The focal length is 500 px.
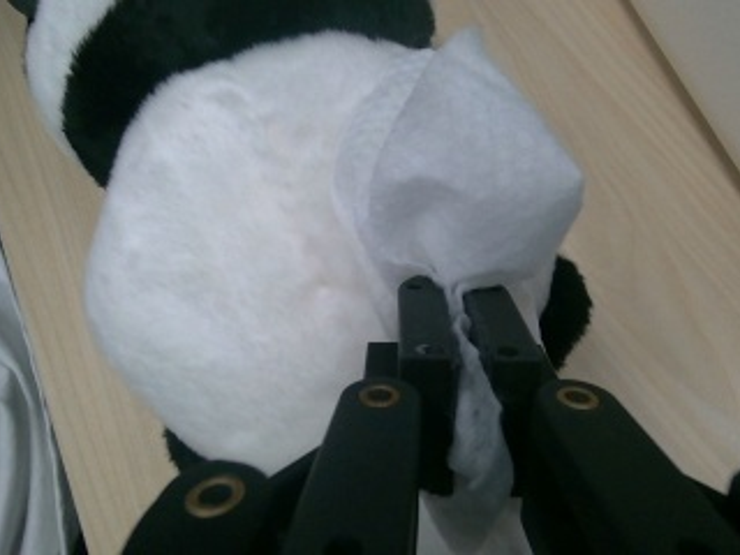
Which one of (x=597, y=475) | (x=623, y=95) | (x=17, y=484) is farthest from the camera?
(x=17, y=484)

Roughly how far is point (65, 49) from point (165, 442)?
0.142m

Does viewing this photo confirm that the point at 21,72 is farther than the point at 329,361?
Yes

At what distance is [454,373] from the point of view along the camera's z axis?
0.257 feet

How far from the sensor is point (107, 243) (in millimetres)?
142

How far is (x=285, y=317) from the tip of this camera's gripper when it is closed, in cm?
3.4

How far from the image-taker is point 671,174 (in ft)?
0.713

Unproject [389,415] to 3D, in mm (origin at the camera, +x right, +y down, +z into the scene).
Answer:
(3, 18, 66)

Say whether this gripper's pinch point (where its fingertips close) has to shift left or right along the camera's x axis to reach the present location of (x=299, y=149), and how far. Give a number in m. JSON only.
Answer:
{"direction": "left", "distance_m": 0.032}

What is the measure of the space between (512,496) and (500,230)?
45 mm

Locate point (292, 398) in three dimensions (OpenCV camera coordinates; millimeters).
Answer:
(-17, 27, 112)

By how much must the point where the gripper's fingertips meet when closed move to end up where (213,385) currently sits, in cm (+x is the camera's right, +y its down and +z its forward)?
(-5.5, 1.9, 2.0)

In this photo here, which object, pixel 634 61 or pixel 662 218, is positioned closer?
pixel 662 218

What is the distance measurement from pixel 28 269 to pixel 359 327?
0.661 feet

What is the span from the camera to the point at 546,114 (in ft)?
0.773

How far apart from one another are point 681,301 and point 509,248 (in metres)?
0.147

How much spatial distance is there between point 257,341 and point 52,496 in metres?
0.234

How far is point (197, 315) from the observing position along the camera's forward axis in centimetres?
13.4

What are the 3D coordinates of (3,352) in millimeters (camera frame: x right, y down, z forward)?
(-209, 43, 296)

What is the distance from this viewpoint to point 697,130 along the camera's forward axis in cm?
22.3

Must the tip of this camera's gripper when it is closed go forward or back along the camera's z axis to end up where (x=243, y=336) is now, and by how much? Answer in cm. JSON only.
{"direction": "forward", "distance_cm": 1.9}

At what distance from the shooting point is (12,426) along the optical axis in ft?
0.911

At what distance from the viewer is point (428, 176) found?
0.300ft

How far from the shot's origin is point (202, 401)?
0.133m

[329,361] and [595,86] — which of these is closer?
[329,361]

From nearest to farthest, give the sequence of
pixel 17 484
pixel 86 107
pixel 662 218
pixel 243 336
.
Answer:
pixel 243 336 < pixel 86 107 < pixel 662 218 < pixel 17 484

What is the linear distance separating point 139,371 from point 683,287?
0.663 ft
